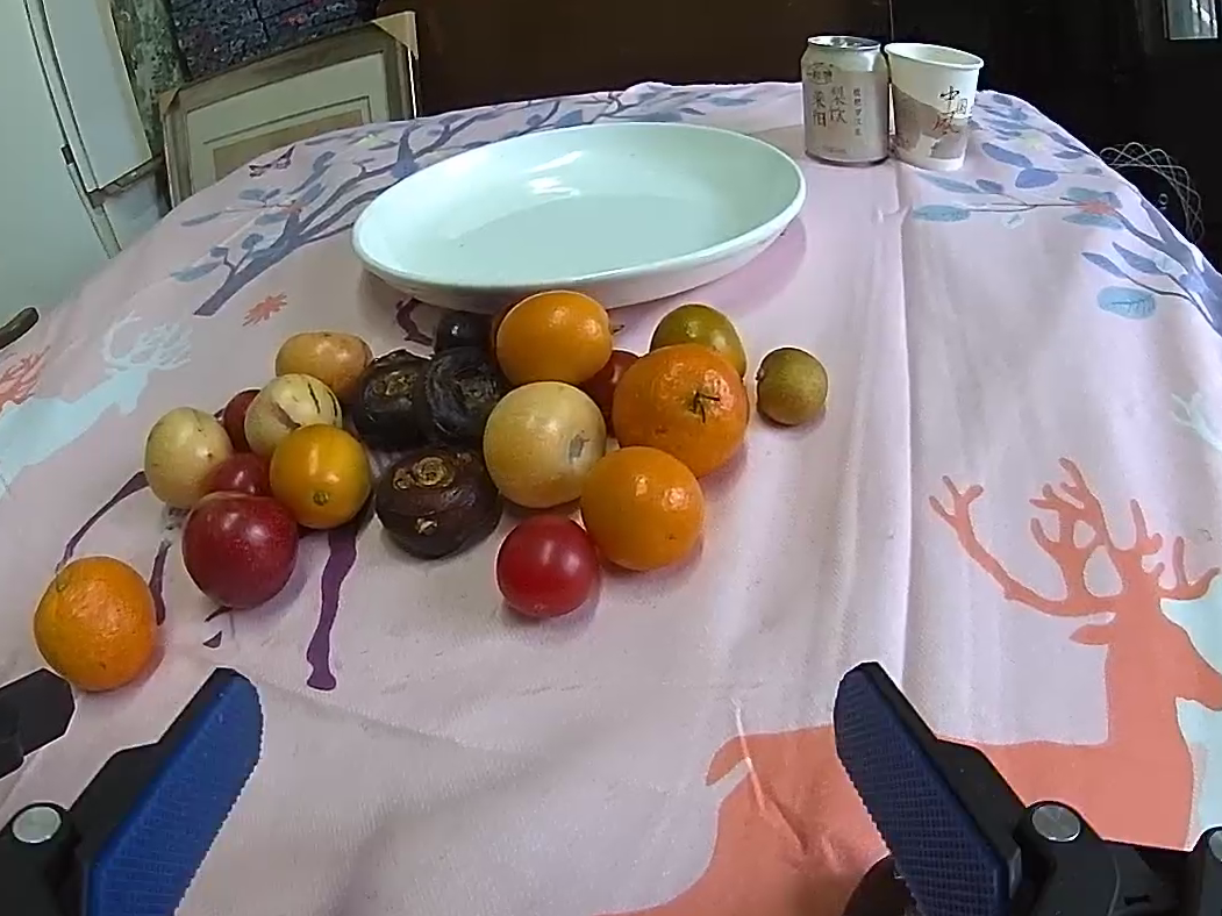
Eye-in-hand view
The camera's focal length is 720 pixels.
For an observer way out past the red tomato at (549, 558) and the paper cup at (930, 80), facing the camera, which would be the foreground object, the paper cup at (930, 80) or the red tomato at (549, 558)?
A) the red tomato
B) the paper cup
B) the paper cup
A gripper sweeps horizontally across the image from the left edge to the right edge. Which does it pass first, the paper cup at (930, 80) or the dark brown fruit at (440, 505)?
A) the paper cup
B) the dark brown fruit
B) the dark brown fruit
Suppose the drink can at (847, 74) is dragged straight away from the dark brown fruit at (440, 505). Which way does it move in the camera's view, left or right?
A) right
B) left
A) right
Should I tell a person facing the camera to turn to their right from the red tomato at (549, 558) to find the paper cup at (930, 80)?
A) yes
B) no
B) no
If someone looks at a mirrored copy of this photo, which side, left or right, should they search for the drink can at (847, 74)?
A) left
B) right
A) left
